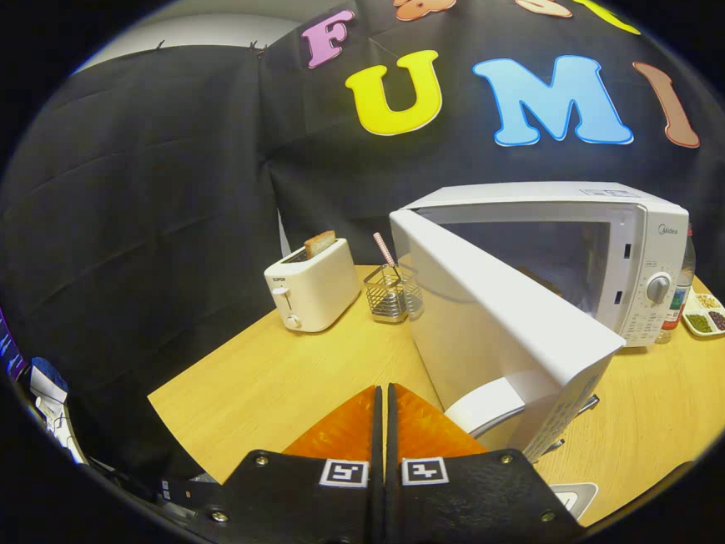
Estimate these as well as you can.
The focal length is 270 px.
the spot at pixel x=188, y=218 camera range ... 78.5 cm
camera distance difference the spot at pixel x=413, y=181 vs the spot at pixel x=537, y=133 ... 25.6 cm
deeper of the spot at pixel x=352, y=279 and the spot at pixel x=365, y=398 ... the spot at pixel x=352, y=279
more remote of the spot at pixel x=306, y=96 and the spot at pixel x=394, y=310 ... the spot at pixel x=306, y=96
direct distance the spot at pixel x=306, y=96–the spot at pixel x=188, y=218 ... 63.5 cm
